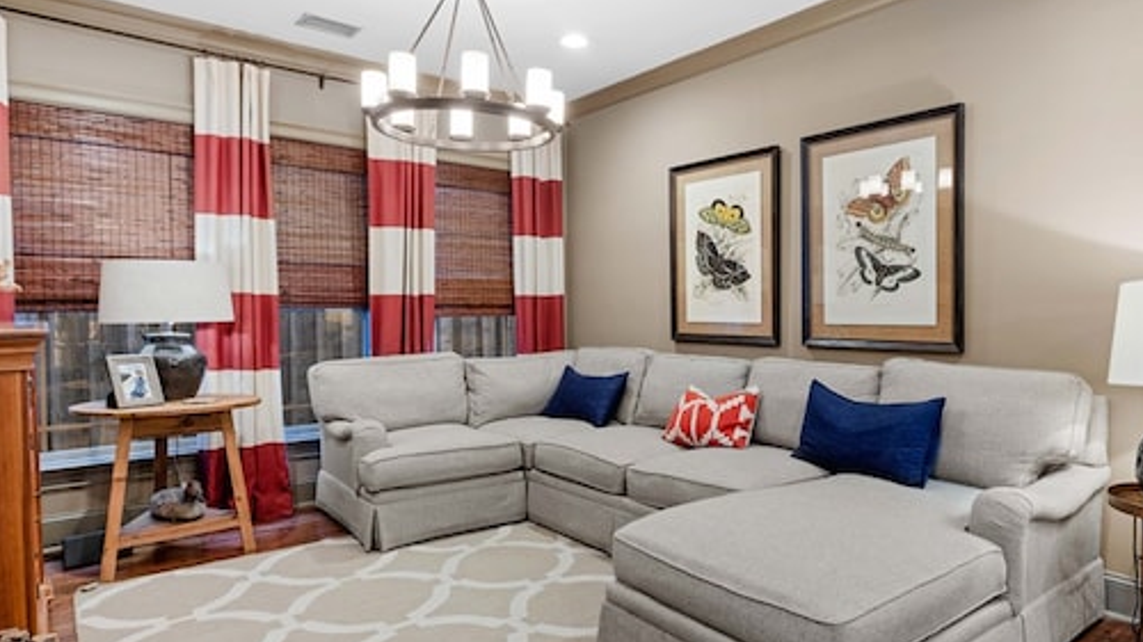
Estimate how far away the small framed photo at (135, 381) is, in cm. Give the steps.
Opposite edges: (109, 398), (164, 398)
True size: about 26.6 cm
Apparent size = 164 - 109 = 55 px
Focal length: about 720 px
Distance = focal length * true size / apparent size = 720 * 26.6 / 55 = 348.2 cm
